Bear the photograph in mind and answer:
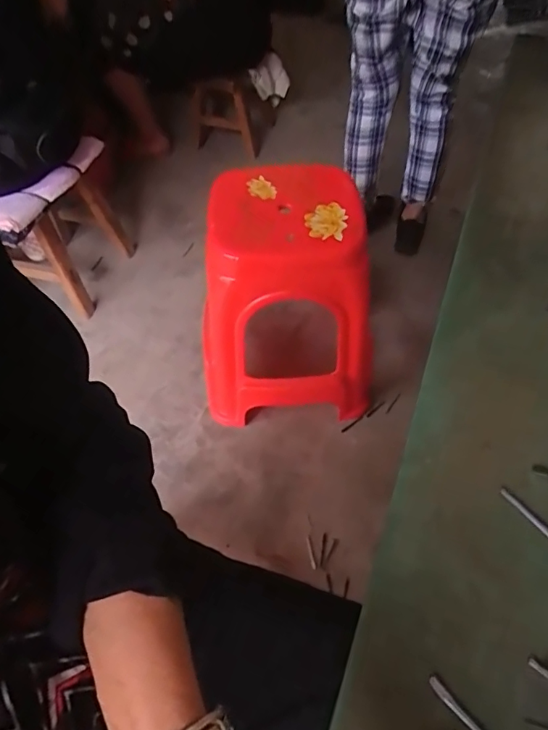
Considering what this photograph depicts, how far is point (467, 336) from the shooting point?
57.7cm

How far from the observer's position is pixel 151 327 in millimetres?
1488

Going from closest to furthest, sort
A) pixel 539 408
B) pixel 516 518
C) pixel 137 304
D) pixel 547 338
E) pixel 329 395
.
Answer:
pixel 516 518
pixel 539 408
pixel 547 338
pixel 329 395
pixel 137 304

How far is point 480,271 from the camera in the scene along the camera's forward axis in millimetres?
617

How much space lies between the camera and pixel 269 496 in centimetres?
111.9

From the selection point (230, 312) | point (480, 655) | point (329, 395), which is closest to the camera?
point (480, 655)

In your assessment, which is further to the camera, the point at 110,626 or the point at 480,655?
the point at 480,655

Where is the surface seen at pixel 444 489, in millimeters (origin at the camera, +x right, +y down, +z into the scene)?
(160, 117, 466)

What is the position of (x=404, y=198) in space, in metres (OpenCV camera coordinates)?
(0.387, -0.492, 1.474)

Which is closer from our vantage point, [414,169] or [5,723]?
[5,723]

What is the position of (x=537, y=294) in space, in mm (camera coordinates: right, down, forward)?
(325, -87, 616)

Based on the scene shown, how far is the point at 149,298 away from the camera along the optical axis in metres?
1.56

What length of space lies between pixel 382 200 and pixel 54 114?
94.6cm

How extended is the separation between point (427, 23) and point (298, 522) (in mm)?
1283

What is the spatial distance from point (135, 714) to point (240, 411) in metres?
0.93

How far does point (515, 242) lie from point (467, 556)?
436 millimetres

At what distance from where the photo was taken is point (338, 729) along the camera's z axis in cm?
35.8

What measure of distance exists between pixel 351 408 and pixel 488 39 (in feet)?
6.02

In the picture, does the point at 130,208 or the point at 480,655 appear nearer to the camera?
the point at 480,655

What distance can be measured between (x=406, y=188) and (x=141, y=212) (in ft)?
2.92

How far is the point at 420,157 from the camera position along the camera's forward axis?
1.39 meters

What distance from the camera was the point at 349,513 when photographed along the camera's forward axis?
104.5cm

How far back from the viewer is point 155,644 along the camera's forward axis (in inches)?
10.61
